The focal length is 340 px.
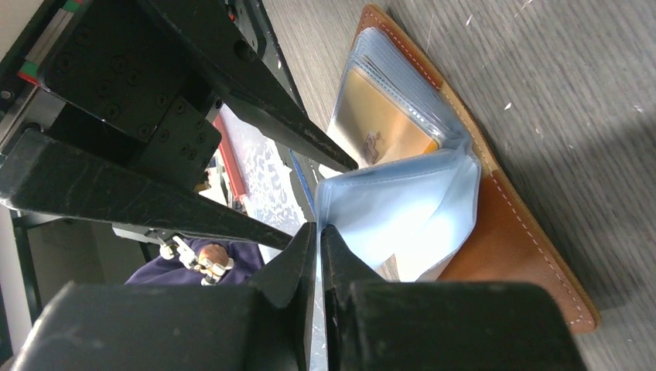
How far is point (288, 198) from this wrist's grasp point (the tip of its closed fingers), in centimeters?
26.9

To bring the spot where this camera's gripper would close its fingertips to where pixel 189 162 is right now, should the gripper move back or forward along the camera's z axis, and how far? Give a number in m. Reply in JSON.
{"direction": "forward", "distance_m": 0.019}

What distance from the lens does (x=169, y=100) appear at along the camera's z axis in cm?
14.0

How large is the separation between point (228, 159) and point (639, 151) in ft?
2.30

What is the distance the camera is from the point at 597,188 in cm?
9.8

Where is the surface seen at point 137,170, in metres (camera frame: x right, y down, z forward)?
(-0.079, -0.008, 0.141)

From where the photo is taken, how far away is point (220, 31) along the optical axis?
4.83 inches

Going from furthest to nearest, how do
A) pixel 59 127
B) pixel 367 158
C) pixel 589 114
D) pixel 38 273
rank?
pixel 38 273, pixel 367 158, pixel 59 127, pixel 589 114

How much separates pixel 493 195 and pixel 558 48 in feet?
0.17

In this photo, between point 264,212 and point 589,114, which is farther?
point 264,212

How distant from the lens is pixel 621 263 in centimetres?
9.8

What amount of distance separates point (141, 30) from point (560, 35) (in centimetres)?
13.4

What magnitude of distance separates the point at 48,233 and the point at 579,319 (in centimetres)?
447.0

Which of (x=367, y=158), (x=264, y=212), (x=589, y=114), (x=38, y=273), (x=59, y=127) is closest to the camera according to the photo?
(x=589, y=114)

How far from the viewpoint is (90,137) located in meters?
0.13

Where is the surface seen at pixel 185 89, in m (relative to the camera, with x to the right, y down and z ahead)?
(-0.062, -0.045, 0.149)

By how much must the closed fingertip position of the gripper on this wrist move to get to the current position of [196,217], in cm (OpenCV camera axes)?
(-4.7, -0.7, -1.7)

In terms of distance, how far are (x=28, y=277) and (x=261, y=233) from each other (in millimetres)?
3966

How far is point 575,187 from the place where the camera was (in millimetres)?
103

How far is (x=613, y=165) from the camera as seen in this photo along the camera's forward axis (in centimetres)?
9.2

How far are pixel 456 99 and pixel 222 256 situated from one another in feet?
2.77

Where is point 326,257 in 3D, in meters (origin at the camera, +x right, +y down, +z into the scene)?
(0.001, 0.022, 0.106)

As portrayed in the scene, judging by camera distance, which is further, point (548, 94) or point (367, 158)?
point (367, 158)

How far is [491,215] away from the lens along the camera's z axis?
4.97 inches

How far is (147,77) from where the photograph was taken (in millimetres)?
126

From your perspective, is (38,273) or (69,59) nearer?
(69,59)

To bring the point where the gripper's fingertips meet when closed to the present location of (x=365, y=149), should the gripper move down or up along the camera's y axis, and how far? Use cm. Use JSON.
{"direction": "up", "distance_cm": 3.8}
